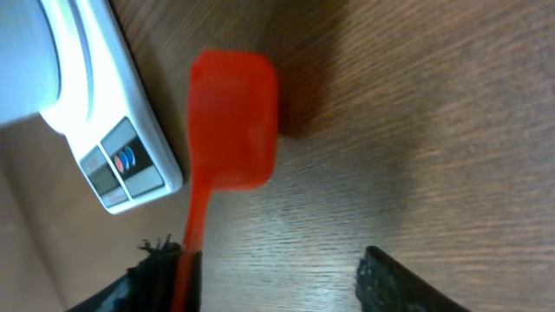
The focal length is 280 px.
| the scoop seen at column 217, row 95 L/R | Left. |
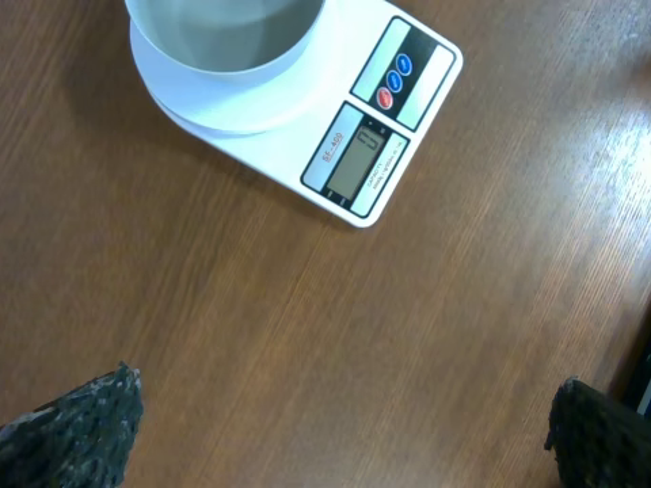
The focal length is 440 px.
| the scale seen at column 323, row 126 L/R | Left. |
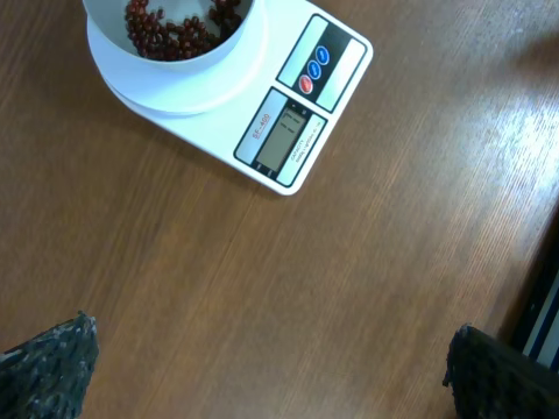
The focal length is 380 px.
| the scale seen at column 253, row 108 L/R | Left. |
